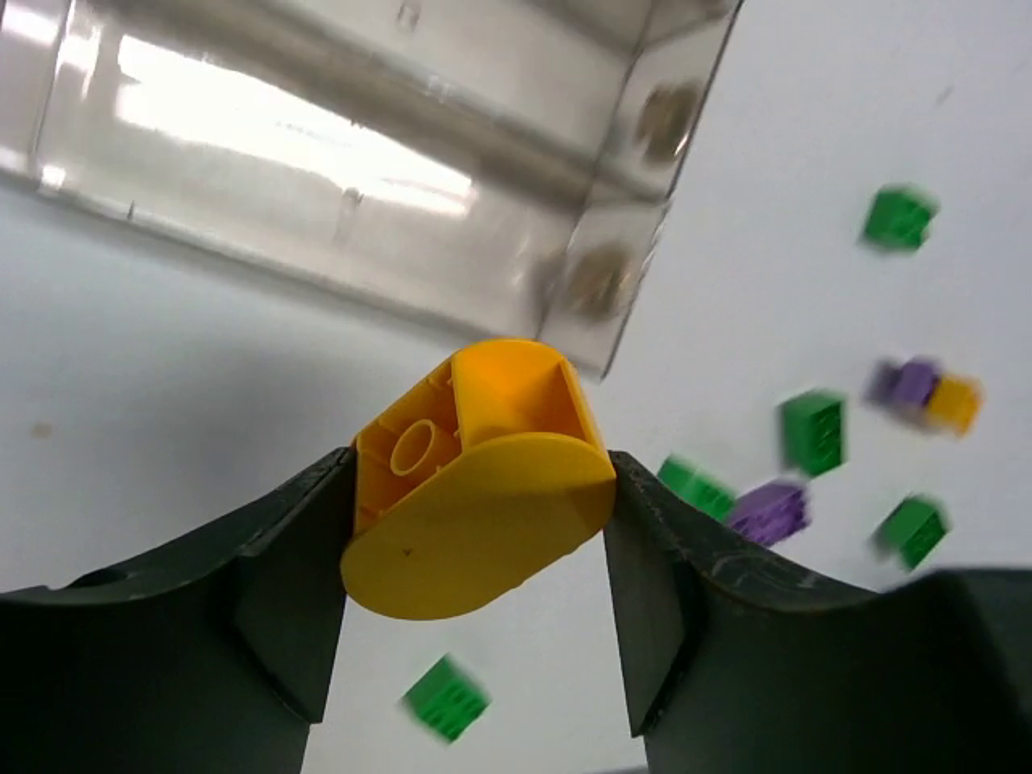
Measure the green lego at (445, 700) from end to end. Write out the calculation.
Real size ≈ 3.7 cm
Edge pixels: (422, 677), (470, 725)
Size in the image = √((470 − 422)² + (725 − 677)²) = 68 px
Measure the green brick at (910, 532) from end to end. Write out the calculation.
Real size ≈ 4.8 cm
Edge pixels: (895, 549), (938, 503)
Size in the image = √((938 − 895)² + (549 − 503)²) = 63 px
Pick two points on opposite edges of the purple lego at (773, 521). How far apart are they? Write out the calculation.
Real size ≈ 3.5 cm
Edge pixels: (757, 488), (782, 539)
Size in the image = √((782 − 757)² + (539 − 488)²) = 57 px
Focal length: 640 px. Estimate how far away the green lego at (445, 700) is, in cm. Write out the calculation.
Distance from the camera = focal length × real size / size in the image = 640 × 3.7 / 68 = 34.8 cm
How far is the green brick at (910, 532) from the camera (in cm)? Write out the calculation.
Distance from the camera = focal length × real size / size in the image = 640 × 4.8 / 63 = 48.8 cm
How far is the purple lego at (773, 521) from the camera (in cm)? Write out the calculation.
Distance from the camera = focal length × real size / size in the image = 640 × 3.5 / 57 = 39.3 cm
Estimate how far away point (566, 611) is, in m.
0.381
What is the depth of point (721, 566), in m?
0.080
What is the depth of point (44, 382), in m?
0.249
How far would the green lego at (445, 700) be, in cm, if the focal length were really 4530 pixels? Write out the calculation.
Distance from the camera = focal length × real size / size in the image = 4530 × 3.7 / 68 = 246.5 cm
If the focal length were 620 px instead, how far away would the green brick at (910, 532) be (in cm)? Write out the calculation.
Distance from the camera = focal length × real size / size in the image = 620 × 4.8 / 63 = 47.2 cm
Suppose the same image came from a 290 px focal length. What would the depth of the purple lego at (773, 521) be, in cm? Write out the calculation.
Distance from the camera = focal length × real size / size in the image = 290 × 3.5 / 57 = 17.8 cm
